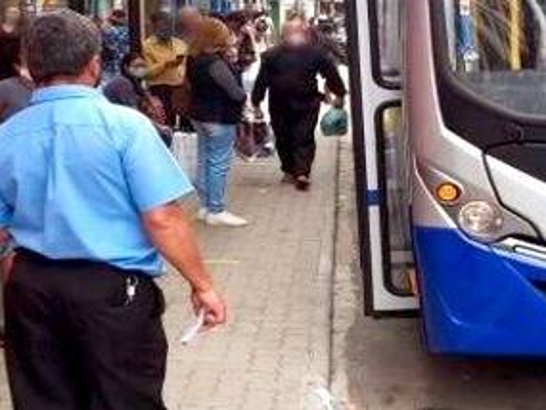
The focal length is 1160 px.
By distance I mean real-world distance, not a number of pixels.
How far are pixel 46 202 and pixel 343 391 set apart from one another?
2.73 metres

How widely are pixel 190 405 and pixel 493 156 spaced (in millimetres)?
1722

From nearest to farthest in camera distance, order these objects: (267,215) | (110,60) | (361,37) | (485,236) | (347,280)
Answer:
(485,236)
(361,37)
(347,280)
(267,215)
(110,60)

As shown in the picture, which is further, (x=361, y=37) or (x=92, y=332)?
(x=361, y=37)

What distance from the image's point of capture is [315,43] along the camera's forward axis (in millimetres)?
11095

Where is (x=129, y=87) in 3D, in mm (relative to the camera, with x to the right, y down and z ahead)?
(-990, -820, 8123)

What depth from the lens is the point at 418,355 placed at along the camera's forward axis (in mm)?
6182

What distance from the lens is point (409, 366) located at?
5.99 meters

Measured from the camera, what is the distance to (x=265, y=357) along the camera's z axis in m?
5.86

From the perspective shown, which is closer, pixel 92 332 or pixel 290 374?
pixel 92 332

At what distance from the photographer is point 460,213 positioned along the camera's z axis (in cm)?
455

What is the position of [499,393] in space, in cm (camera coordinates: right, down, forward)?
(106, 88, 546)

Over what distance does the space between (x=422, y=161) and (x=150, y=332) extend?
176 centimetres

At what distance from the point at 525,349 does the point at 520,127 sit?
34.9 inches

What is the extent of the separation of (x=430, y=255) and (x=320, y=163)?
28.4 ft

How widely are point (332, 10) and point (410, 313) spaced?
64.5m

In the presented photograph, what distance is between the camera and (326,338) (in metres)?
6.21

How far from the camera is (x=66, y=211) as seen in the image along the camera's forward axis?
3.19m

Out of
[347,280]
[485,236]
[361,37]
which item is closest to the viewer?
[485,236]

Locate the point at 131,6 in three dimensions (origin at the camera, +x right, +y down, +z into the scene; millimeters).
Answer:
(-1747, -2458, 14436)

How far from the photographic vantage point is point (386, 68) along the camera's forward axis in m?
6.04

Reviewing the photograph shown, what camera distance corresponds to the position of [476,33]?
4.62 meters

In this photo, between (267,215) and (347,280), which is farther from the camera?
(267,215)
